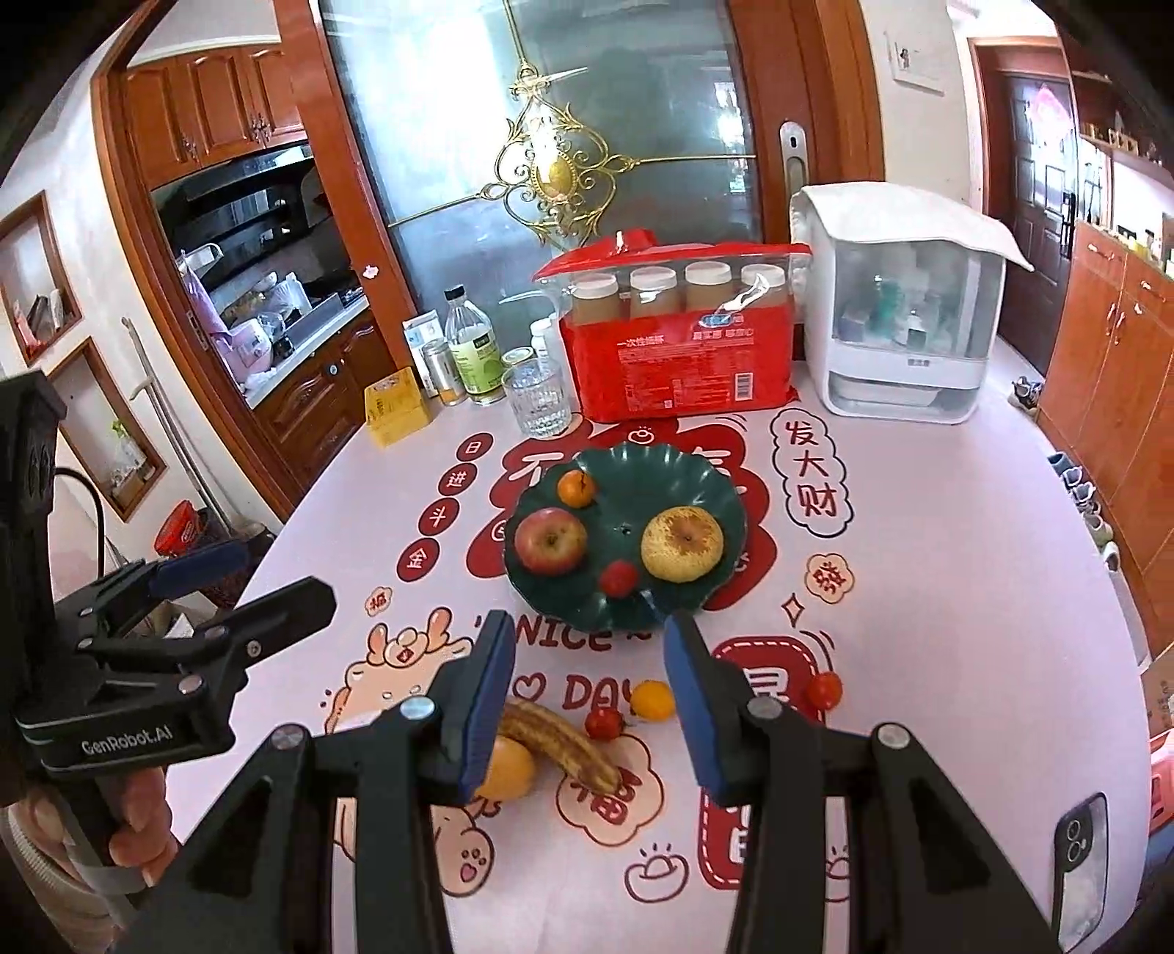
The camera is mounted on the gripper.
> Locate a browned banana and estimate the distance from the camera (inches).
<558, 742>, 12 in
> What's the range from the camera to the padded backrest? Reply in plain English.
This image doesn't seem to have a padded backrest in it.
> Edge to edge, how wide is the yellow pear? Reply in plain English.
Just about 3 in.
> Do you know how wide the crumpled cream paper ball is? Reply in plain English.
This photo doesn't show any crumpled cream paper ball.
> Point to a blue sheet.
There isn't a blue sheet in this view.
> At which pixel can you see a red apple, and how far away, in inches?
<551, 541>, 16 in
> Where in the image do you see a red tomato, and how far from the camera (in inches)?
<618, 578>, 15 in
